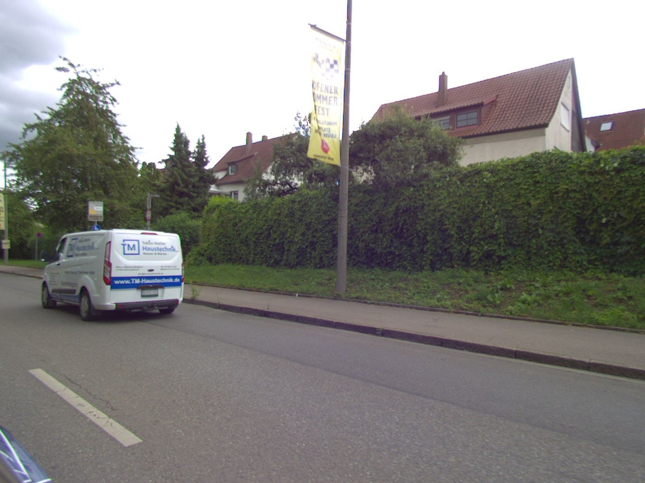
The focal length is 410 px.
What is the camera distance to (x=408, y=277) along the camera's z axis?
12.1 m

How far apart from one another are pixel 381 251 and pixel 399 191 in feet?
6.42

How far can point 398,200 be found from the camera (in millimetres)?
12954

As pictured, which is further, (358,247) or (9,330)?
(358,247)

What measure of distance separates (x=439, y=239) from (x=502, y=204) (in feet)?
6.65

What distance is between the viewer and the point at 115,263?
8074 millimetres

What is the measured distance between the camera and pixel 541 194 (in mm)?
9978

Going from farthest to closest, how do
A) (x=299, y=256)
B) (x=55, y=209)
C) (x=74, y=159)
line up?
(x=55, y=209), (x=74, y=159), (x=299, y=256)

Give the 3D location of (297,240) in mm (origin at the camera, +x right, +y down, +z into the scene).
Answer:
(-944, -32, 15725)

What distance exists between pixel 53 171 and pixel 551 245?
1130 inches

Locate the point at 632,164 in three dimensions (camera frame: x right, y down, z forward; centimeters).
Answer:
(688, -167, 892)

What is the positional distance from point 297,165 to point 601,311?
1356 cm

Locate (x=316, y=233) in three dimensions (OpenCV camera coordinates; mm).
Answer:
(-228, -303, 15236)

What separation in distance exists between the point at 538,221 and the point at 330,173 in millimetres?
9942

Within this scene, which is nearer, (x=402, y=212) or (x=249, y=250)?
(x=402, y=212)

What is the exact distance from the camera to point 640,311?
297 inches

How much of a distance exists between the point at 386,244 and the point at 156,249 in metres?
7.19

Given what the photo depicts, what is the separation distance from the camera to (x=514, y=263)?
34.3 feet

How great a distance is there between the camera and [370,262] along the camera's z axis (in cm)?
1369

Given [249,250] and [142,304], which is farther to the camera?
[249,250]

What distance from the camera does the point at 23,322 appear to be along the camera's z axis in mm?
8500

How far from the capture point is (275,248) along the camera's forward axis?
16959 millimetres

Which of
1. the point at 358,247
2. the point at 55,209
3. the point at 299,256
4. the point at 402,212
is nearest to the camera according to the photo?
the point at 402,212
